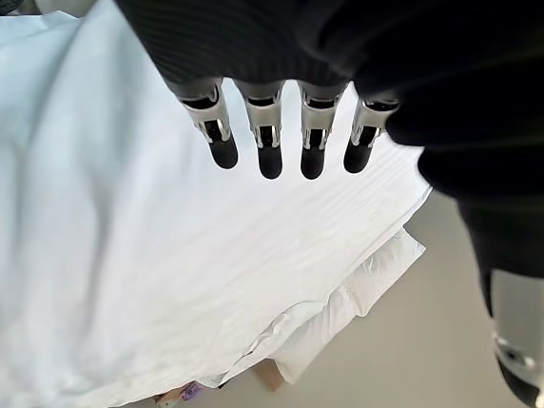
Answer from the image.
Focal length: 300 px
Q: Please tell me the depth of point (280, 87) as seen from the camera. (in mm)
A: 112 millimetres
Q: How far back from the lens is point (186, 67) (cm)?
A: 8.1 centimetres
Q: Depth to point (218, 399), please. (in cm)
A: 131.4 centimetres
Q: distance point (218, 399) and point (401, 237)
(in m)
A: 1.099 metres
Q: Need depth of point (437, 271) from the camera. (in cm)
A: 124.9 centimetres
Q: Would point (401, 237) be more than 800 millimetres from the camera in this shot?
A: yes
